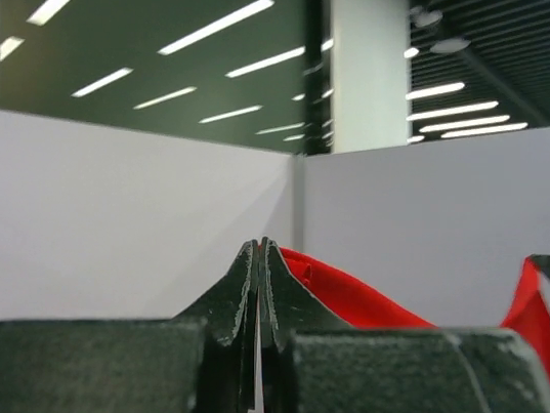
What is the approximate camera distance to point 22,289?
28.28 inches

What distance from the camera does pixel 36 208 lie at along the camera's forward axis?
73.0cm

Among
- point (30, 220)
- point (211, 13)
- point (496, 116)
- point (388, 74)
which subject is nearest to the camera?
point (30, 220)

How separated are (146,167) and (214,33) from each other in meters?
1.33

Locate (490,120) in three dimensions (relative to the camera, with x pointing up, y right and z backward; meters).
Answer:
(0.745, 1.859, -3.482)

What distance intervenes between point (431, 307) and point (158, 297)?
0.62 m

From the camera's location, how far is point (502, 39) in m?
2.86

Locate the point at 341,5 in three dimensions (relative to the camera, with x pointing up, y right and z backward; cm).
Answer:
(118.3, 39.1, -233.7)

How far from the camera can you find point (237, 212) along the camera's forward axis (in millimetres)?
1083

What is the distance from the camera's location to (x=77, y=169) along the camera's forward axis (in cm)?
78.2

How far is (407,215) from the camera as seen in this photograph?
38.45 inches

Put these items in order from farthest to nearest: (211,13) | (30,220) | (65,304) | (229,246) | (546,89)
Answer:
(546,89), (211,13), (229,246), (65,304), (30,220)

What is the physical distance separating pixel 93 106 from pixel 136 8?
0.48m

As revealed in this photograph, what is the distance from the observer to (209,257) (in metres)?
1.02

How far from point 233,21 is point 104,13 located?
641mm

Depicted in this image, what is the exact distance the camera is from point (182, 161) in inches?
37.62

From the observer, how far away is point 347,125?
2.42 m

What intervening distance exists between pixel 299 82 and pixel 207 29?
63.3 cm

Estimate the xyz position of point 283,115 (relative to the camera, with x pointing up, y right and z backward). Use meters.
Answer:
(0.516, 0.045, -2.265)

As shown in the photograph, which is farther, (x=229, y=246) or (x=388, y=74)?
(x=388, y=74)

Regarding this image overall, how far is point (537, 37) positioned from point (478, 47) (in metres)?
0.36

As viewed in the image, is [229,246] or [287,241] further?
[287,241]

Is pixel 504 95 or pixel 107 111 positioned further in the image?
pixel 504 95
